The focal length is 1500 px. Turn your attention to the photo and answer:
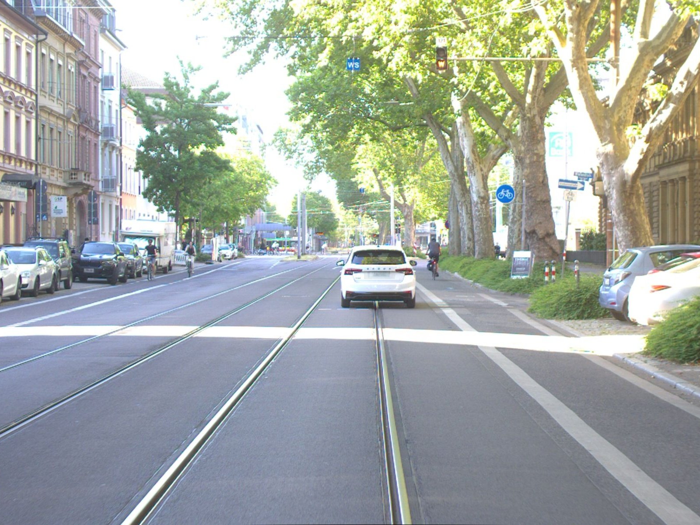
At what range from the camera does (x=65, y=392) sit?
1516 cm

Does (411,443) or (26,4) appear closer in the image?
(411,443)

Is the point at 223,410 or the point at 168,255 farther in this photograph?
the point at 168,255

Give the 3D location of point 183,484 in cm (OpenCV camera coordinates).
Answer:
(-107, 142, 965)

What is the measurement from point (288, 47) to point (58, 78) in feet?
97.8

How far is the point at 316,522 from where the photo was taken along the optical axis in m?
8.18

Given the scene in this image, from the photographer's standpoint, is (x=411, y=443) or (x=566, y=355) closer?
(x=411, y=443)

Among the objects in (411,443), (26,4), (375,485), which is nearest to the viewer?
(375,485)

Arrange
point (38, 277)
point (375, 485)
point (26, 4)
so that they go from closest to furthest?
1. point (375, 485)
2. point (38, 277)
3. point (26, 4)

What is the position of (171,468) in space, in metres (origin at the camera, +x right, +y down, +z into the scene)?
(-1.21, 1.39, 10.19)

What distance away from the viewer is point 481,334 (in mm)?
24887

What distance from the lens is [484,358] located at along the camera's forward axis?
1990cm

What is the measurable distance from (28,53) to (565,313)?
4694 cm

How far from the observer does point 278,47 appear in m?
50.4

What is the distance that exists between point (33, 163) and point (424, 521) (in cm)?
6740

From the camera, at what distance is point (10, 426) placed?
40.6 ft

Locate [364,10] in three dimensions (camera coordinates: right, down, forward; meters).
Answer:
(0.48, -8.41, 50.30)

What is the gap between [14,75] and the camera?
68758mm

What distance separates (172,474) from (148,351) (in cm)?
1085

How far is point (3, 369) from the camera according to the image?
59.2 ft

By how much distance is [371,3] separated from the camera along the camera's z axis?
4508 cm

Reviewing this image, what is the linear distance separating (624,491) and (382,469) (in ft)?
5.38

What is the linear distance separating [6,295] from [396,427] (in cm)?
2795
